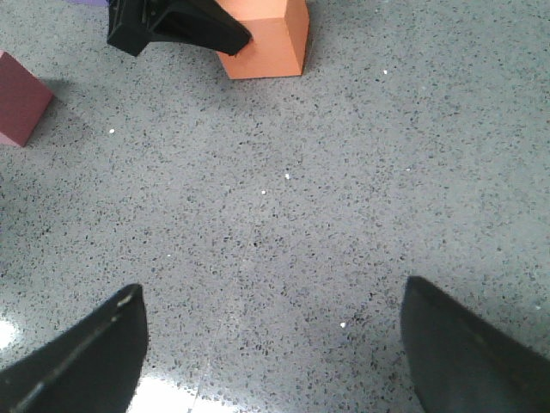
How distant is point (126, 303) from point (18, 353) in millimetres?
259

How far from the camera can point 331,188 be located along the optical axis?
0.968ft

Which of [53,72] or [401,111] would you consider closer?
[401,111]

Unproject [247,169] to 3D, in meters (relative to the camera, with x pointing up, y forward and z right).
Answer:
(0.021, 0.318, -0.018)

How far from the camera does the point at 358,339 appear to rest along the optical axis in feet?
0.82

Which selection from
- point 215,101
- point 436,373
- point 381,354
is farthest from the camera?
point 215,101

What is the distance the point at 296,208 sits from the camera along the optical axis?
11.62 inches

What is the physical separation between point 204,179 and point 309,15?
0.17m

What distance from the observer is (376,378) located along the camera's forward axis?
0.24 m

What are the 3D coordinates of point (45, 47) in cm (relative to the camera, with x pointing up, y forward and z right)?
(15.0, 43.2, -22.9)

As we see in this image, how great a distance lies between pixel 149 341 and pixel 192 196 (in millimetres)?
105

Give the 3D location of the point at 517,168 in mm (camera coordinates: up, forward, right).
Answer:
(18, 271, 156)

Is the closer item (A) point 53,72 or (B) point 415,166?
(B) point 415,166

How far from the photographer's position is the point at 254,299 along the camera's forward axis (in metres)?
0.28

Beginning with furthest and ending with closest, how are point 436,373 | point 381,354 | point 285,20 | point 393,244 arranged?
point 285,20, point 393,244, point 381,354, point 436,373

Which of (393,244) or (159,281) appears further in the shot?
(159,281)

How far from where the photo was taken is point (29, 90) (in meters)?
0.38

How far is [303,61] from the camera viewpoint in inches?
13.71

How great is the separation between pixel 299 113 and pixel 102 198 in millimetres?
169

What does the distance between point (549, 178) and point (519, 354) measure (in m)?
0.23

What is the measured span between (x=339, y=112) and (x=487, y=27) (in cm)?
12.7

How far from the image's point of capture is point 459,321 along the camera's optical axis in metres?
0.09

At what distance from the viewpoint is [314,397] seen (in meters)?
0.24
